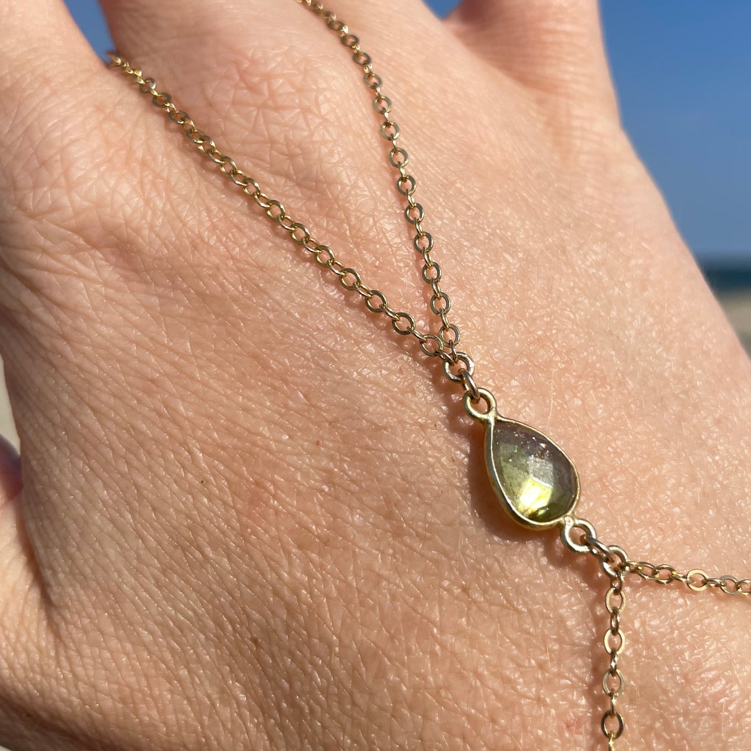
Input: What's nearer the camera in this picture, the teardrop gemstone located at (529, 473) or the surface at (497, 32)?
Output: The teardrop gemstone located at (529, 473)
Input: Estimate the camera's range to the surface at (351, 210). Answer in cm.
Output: 15.0 cm
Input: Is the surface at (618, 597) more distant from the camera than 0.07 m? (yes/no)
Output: Yes
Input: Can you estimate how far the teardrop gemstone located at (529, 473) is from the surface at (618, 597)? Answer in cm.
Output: 1.6 cm
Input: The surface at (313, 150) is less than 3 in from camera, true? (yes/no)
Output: No
